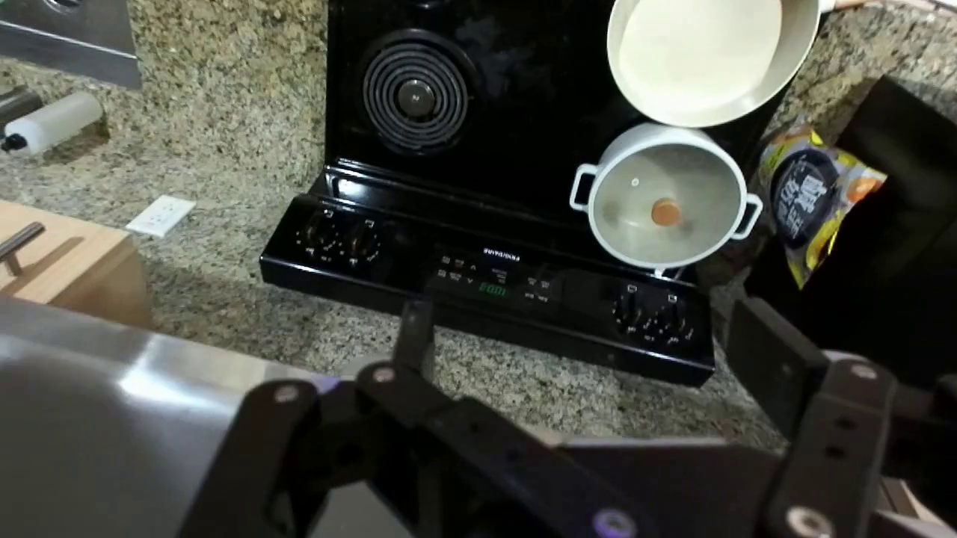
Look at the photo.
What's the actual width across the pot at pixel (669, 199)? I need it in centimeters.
My estimate is 23.2 cm.
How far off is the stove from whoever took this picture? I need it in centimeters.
Roughly 93.5 cm.
